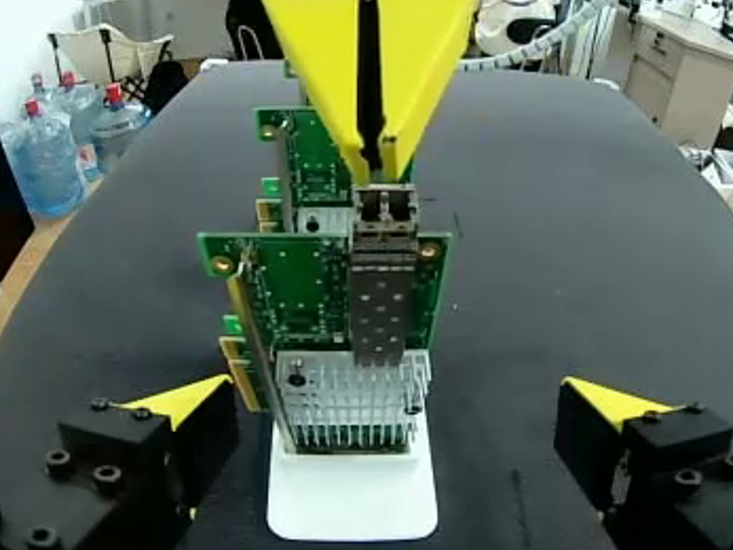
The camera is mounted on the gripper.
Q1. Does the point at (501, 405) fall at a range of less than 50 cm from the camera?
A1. yes

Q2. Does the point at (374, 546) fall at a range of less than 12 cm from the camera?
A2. no

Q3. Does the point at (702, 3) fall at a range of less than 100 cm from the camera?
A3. no

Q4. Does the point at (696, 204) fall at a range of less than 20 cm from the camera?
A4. no

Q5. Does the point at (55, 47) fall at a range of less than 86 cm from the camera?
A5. no

